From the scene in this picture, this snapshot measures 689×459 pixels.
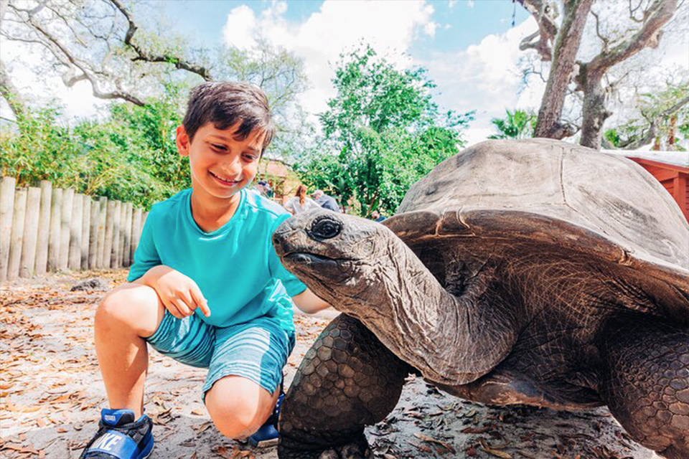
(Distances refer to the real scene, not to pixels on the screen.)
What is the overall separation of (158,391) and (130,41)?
17317 mm

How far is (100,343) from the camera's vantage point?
4.82ft

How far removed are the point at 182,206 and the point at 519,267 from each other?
55.1 inches

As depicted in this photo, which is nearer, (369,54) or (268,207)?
(268,207)

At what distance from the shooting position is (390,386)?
1546 millimetres

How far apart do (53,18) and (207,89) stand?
60.7 feet

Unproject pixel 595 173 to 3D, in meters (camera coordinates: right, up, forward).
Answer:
(1.11, 0.25, 1.79)

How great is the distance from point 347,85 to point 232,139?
12328 millimetres

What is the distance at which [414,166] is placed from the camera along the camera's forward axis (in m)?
11.9

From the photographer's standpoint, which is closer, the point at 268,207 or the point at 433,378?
the point at 433,378

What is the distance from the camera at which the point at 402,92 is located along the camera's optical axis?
1294cm

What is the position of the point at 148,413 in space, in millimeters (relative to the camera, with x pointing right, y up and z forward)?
(-959, -899, 1981)

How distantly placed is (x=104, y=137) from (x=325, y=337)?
8211 millimetres

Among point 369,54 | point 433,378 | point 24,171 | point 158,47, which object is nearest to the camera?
point 433,378

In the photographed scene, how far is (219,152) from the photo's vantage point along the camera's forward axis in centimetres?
155

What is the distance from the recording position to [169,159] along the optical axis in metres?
9.34

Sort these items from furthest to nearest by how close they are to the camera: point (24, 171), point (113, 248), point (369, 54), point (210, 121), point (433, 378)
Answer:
1. point (369, 54)
2. point (113, 248)
3. point (24, 171)
4. point (210, 121)
5. point (433, 378)

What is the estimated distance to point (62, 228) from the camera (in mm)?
6379

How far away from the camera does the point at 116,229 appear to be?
764cm

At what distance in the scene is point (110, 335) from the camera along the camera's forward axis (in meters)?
1.46

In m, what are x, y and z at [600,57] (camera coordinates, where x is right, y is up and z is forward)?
(5.68, 3.83, 9.01)

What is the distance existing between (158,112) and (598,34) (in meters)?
12.7

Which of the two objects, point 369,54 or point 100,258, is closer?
point 100,258
